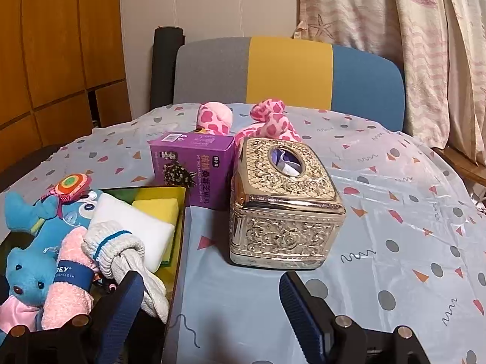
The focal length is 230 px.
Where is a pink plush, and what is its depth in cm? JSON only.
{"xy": [215, 117], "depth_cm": 40.2}
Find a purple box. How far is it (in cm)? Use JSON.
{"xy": [193, 160], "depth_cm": 32.0}
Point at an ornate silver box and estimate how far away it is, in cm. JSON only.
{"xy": [286, 204], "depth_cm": 21.1}
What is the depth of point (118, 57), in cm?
118.7
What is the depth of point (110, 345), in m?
0.067
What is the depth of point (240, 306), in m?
0.226
